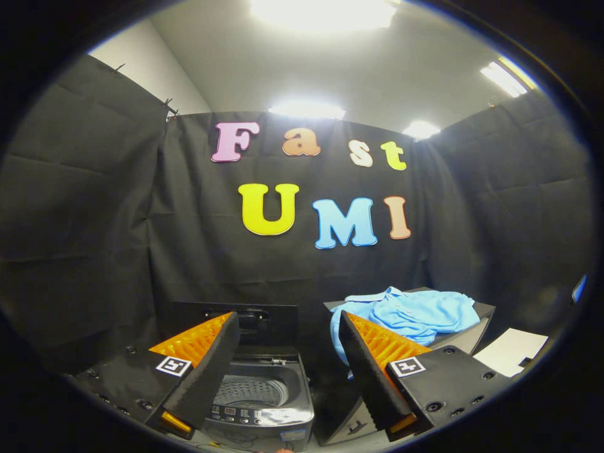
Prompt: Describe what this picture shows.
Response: A fisheye view past two gripper fingers with orange pads shows a small open-topped washing machine, a light blue cloth item on a box, and colourful letters reading "Fast UMI" on a black curtain.

Prompt: Could you estimate how far the surface at (445,204) is from the camera?
Response: approximately 42.8 inches

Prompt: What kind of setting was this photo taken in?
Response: Indoor area with black curtains

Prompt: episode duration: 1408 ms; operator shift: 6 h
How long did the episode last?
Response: 1408 ms

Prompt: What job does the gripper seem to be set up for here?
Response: Possibly loading laundry into a washing machine

